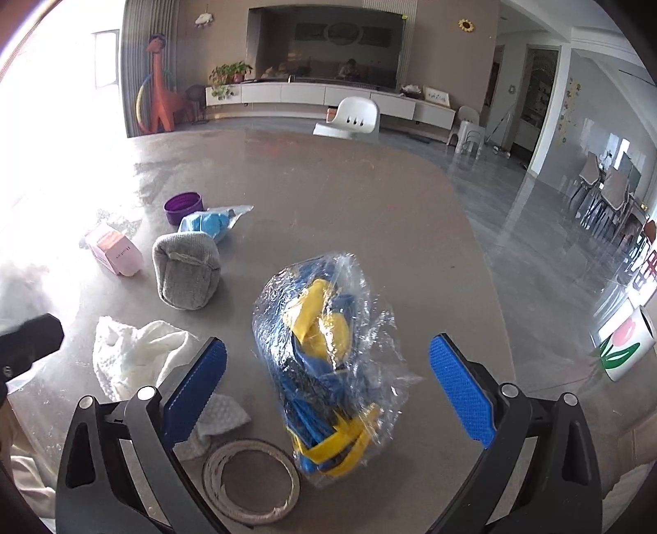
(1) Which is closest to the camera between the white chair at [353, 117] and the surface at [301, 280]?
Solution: the surface at [301, 280]
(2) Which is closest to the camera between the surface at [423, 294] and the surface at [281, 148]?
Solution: the surface at [423, 294]
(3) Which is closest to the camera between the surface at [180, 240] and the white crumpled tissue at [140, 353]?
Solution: the white crumpled tissue at [140, 353]
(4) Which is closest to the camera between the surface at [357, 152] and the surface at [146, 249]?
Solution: the surface at [146, 249]
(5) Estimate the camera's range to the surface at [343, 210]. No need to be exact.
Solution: 29 cm
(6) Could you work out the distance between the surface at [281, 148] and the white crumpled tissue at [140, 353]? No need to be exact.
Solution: 44 cm
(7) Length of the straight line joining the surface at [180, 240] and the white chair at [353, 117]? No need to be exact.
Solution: 145 cm
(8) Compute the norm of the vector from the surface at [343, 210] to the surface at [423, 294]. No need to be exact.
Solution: 14 cm
